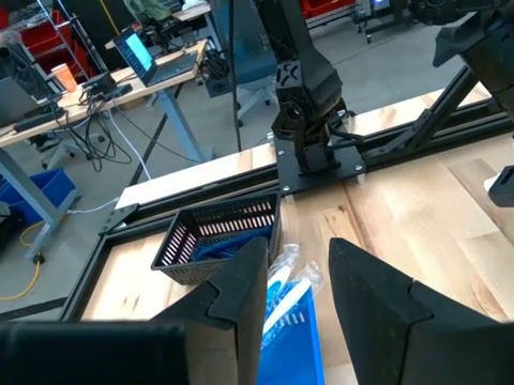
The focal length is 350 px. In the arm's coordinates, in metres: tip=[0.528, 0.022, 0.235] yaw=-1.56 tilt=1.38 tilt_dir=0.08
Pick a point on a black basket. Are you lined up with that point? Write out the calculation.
Black basket: at (209, 224)
Spot straight below the gripper: below the image
Offset right in the image: about -0.165 m
Offset up in the image: about 0.324 m
Image right, in the arm's axes = (cos(yaw), sin(yaw)) = (cos(-1.56), sin(-1.56)) = (0.011, -1.000)
Image up, in the arm's axes = (-sin(yaw), cos(yaw)) = (1.000, 0.011)
Move = offset right * image right + offset up * image up = -0.165 * (0.011, -1.000) + 0.324 * (1.000, 0.011) = (0.322, 0.169) m
Target = tip + move = (0.528, 0.022) + (0.322, 0.169) = (0.850, 0.191) m
Distance to move = sqrt(0.322^2 + 0.169^2) = 0.364 m
Lined up (within 0.02 m)? 0.364 >= 0.02, so no
